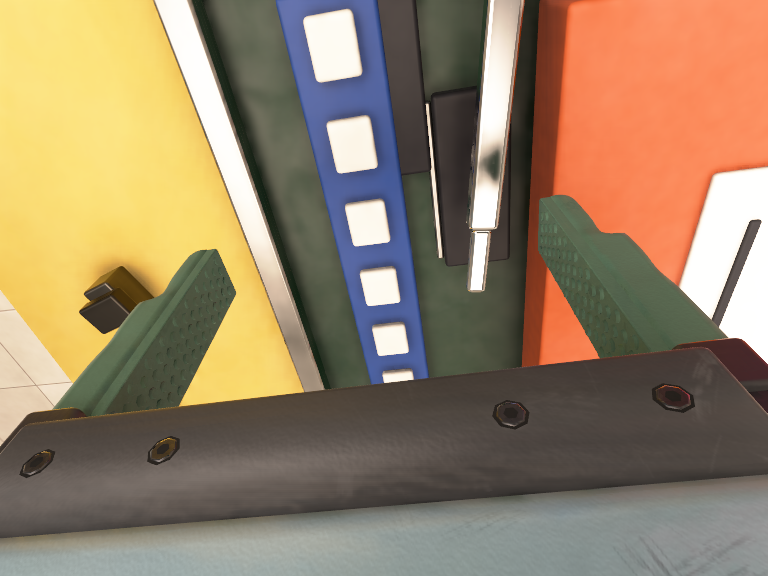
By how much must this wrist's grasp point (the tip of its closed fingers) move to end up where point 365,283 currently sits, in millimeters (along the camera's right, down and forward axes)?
(-8, 11, 88)

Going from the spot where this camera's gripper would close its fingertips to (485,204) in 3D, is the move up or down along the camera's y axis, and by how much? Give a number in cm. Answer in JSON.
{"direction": "up", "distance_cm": 1.9}

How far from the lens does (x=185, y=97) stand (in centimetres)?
20.9

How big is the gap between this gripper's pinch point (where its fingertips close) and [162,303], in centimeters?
7.0

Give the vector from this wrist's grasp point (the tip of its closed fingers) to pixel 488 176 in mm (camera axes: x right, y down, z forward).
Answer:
(42, -29, 12)

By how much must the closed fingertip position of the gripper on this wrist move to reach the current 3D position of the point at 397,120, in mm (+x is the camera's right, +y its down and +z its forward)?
(9, -62, 44)

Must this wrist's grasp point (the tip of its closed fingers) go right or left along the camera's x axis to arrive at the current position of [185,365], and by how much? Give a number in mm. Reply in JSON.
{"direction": "left", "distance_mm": 54}

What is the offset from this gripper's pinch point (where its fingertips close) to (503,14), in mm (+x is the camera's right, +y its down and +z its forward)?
(41, -74, -13)

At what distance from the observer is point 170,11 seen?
0.545 ft

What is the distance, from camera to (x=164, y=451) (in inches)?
2.49

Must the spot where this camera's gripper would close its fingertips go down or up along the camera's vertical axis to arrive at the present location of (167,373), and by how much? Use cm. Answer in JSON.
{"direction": "down", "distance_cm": 3.6}

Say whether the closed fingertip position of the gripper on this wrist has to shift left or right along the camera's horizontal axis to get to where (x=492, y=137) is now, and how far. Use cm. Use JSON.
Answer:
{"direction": "right", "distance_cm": 4.2}

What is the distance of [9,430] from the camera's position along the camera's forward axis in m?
1.555

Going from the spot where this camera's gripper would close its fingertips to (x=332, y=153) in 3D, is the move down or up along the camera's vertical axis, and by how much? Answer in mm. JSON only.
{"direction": "up", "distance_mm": 49}

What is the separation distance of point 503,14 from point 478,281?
98 mm

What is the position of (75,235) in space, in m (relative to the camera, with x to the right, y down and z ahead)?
(-0.181, -0.031, 0.253)

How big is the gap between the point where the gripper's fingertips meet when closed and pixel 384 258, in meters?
0.084

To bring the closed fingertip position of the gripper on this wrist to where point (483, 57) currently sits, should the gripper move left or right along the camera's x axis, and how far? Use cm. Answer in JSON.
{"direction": "right", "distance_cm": 3.6}
